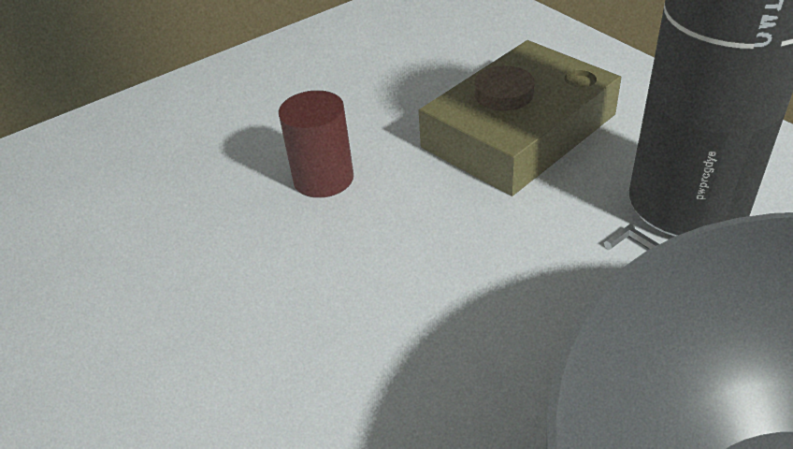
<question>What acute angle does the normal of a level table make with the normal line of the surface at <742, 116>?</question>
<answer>90 deg</answer>
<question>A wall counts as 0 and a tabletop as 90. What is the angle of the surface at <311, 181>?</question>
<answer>0 deg</answer>
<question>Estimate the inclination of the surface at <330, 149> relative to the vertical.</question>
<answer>0 deg</answer>
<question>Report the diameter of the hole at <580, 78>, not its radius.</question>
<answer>16 millimeters</answer>
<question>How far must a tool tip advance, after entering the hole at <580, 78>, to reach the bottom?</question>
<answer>3 millimeters</answer>
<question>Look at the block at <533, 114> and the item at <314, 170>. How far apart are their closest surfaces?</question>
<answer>39 millimeters</answer>
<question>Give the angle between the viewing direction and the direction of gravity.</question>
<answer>47 deg</answer>
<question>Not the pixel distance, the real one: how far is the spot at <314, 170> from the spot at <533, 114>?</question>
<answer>111 millimeters</answer>
